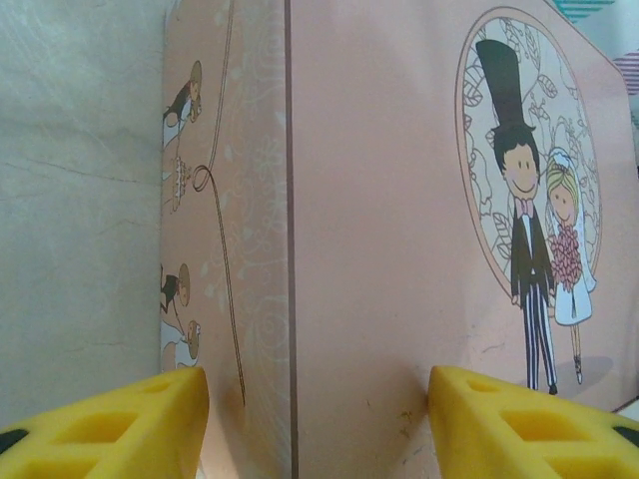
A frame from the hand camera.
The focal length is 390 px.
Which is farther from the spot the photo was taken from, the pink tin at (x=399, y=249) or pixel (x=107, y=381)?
pixel (x=107, y=381)

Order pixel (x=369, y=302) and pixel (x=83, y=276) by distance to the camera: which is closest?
pixel (x=369, y=302)

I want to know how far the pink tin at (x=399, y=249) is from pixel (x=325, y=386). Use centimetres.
3.8 cm

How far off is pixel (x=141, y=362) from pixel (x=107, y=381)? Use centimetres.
1.2 cm

